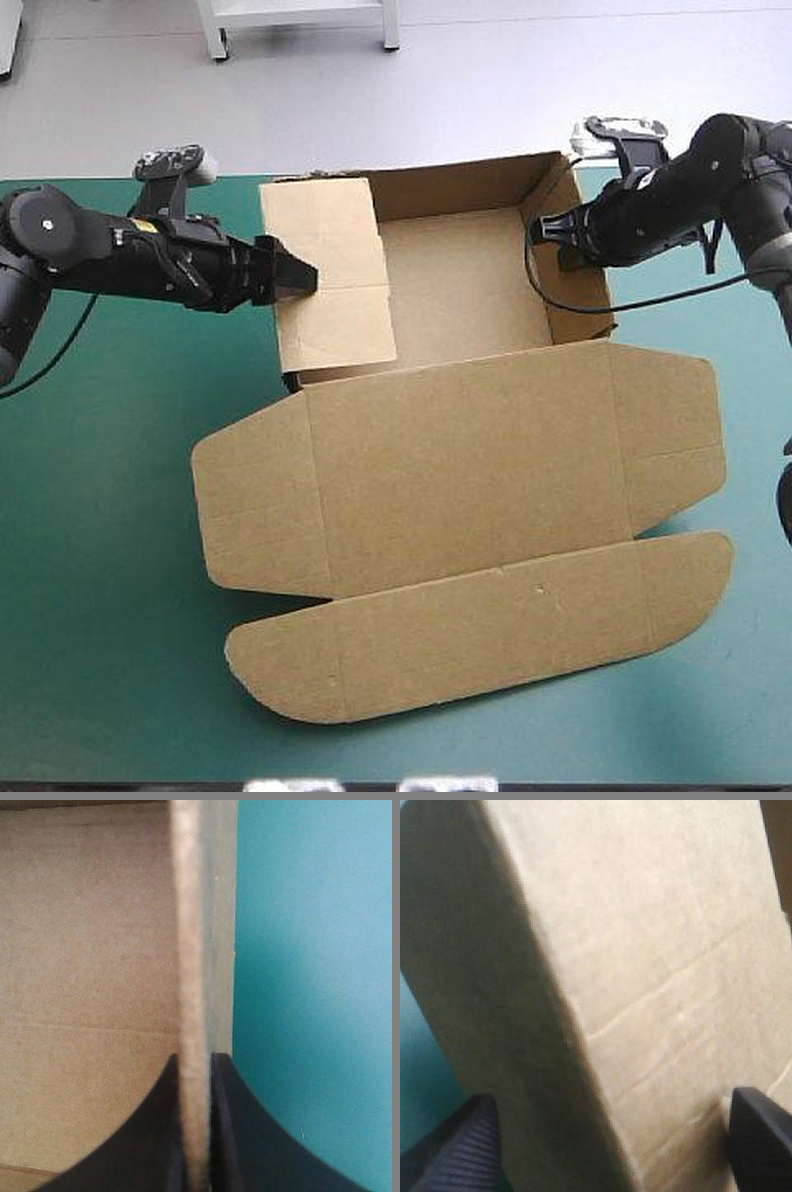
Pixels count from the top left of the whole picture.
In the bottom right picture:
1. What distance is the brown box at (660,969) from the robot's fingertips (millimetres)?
42
